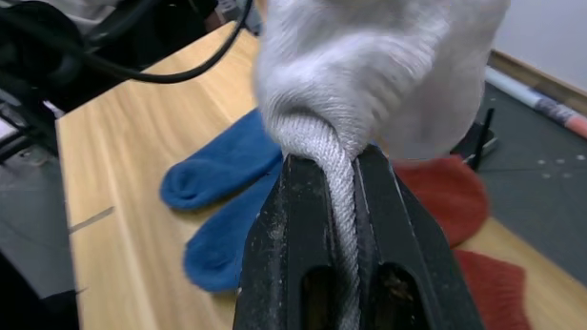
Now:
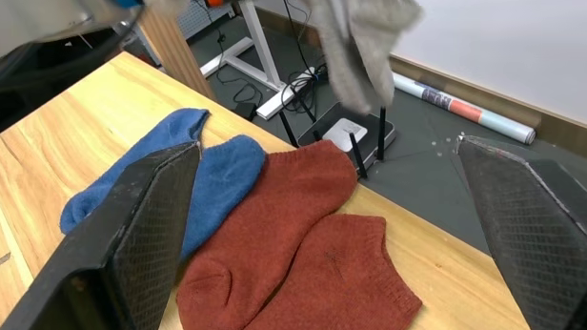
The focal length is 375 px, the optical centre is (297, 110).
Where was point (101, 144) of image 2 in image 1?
[203, 115]
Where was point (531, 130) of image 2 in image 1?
out of view
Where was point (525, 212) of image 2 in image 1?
on the gripper
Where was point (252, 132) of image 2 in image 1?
hidden
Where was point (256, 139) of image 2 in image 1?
hidden
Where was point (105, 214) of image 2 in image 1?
on the gripper
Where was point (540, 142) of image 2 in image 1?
out of view
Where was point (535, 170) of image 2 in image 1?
on the gripper
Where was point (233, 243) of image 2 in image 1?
hidden
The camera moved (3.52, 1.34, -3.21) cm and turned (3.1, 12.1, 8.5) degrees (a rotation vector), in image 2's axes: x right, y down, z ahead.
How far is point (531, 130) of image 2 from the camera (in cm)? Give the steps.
Match in image 1: out of view, so can't triangulate
Depth: about 103.3 cm
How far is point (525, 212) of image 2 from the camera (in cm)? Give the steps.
Match in image 1: it moves with the camera, so can't triangulate
Depth: about 7.4 cm
